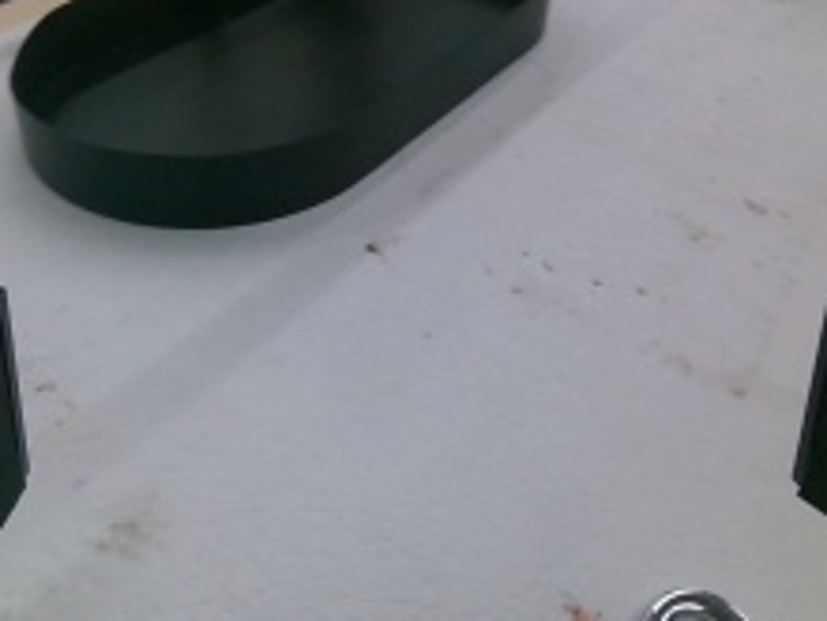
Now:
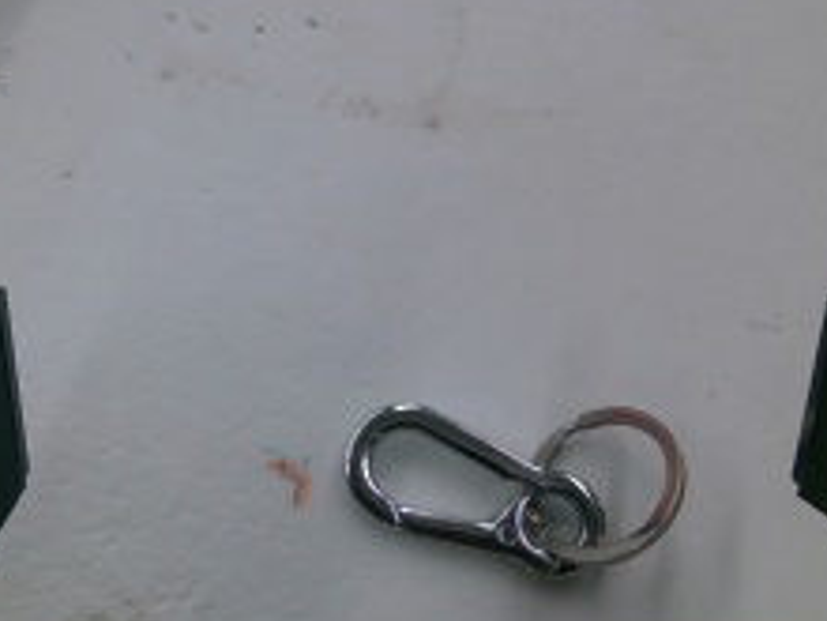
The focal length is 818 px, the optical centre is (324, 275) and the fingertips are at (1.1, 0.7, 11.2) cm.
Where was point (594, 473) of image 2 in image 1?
out of view
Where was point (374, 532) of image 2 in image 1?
out of view
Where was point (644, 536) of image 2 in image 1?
out of view
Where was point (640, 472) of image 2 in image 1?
out of view
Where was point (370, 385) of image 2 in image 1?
[665, 575]
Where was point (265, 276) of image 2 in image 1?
[580, 458]
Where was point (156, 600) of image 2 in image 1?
out of view
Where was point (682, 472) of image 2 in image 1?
out of view
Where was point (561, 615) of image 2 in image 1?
out of view
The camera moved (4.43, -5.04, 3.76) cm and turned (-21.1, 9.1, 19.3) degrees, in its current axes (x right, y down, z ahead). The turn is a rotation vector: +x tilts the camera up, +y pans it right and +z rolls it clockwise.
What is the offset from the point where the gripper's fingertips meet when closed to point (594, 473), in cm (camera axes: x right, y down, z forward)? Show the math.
Match in image 1: out of view, so can't triangulate
Depth by eye ≈ 15.7 cm
Right of the camera = (x - centre x) · depth / focal length = (594 - 324) · 15.7 / 818 = 5.2 cm
Down from the camera = (y - centre y) · depth / focal length = (473 - 275) · 15.7 / 818 = 3.8 cm
Offset = (right, down, depth) - fingertips = (5.2, 3.8, 15.7) - (1.1, 0.7, 11.2) = (4.1, 3.1, 4.5) cm
Between the fingers? no
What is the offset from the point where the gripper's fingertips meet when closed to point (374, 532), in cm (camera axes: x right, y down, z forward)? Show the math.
Match in image 1: out of view, so can't triangulate
Depth by eye ≈ 15.4 cm
Right of the camera = (x - centre x) · depth / focal length = (374 - 324) · 15.4 / 818 = 0.9 cm
Down from the camera = (y - centre y) · depth / focal length = (532 - 275) · 15.4 / 818 = 4.8 cm
Offset = (right, down, depth) - fingertips = (0.9, 4.8, 15.4) - (1.1, 0.7, 11.2) = (-0.2, 4.1, 4.2) cm
Between the fingers? no
